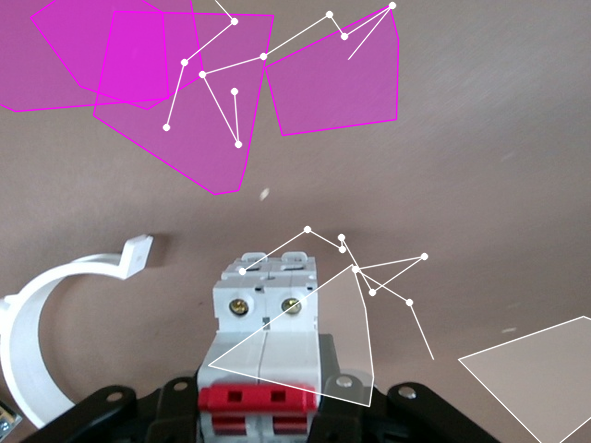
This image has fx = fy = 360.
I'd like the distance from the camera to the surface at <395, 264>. ~20.0cm.
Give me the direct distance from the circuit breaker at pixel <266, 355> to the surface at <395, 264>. ~11.1cm.
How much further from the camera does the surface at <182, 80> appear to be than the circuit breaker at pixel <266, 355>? ~8.2cm.
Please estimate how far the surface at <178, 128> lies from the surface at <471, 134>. ~15.7cm.
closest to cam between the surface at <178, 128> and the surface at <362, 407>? The surface at <362, 407>.
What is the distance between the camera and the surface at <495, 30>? ~17.7cm.
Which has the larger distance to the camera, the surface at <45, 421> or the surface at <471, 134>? The surface at <45, 421>.
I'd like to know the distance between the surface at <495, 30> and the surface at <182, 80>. ~16.3cm.
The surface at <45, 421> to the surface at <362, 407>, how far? ~21.9cm.
